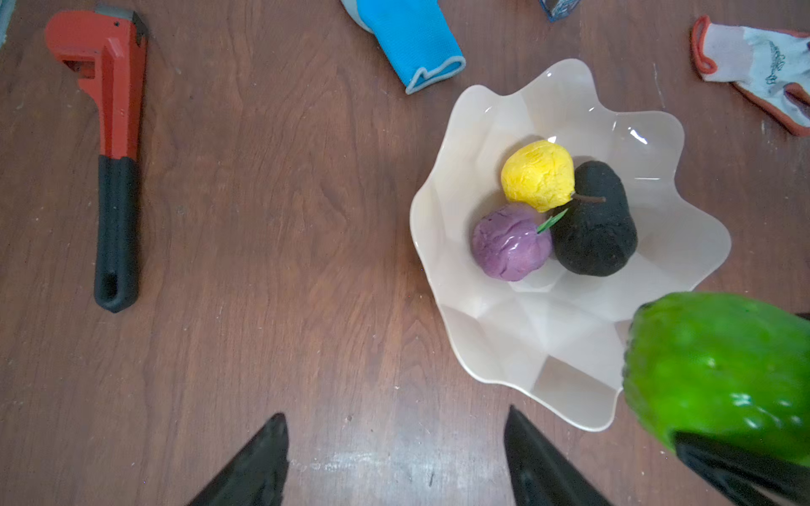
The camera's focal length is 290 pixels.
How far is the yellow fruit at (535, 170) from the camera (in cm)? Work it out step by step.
Physical size ≈ 5.3 cm
Endpoints: (525, 146), (551, 208)
Apparent size = sqrt((551 - 525)^2 + (208 - 146)^2) = 67 px
Distance = focal length * physical size / apparent size = 290 * 5.3 / 67 = 22.9 cm
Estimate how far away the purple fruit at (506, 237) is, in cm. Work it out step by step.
Physical size ≈ 5.2 cm
Endpoints: (492, 213), (528, 273)
Apparent size = sqrt((528 - 492)^2 + (273 - 213)^2) = 70 px
Distance = focal length * physical size / apparent size = 290 * 5.2 / 70 = 21.5 cm
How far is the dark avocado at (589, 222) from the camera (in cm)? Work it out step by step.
Physical size ≈ 8.4 cm
Endpoints: (575, 171), (605, 275)
Apparent size = sqrt((605 - 575)^2 + (275 - 171)^2) = 108 px
Distance = focal length * physical size / apparent size = 290 * 8.4 / 108 = 22.6 cm
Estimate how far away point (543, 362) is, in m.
0.223
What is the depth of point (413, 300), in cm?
25.2
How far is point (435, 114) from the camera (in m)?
0.280
